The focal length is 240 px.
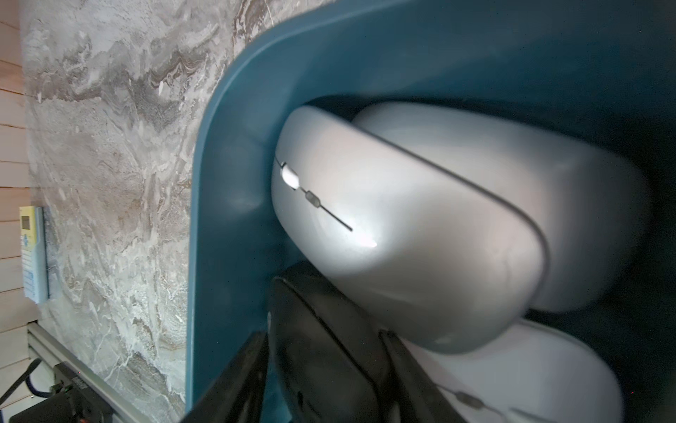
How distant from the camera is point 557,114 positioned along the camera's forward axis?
0.273ft

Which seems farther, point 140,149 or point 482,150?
point 140,149

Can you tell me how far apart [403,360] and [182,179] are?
0.217 metres

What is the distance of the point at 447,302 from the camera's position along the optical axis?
0.070 m

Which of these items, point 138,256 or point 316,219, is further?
point 138,256

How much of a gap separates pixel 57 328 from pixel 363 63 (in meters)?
0.637

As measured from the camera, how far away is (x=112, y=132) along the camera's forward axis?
276 mm

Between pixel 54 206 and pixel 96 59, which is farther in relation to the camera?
pixel 54 206

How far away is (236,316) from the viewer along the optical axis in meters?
0.120

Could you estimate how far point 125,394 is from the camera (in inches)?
11.50

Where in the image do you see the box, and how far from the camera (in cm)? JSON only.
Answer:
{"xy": [205, 219], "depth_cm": 10.3}

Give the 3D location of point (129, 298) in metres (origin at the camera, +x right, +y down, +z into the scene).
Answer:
(-0.226, 0.097, 0.274)

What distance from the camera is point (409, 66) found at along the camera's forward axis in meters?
0.078

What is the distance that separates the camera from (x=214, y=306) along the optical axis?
110 millimetres

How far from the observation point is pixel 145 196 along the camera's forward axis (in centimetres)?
24.6

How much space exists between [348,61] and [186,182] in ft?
0.614

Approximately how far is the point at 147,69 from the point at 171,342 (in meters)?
0.253

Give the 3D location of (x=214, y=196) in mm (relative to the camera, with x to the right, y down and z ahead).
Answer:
(-49, -5, 104)

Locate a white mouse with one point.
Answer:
(512, 370)
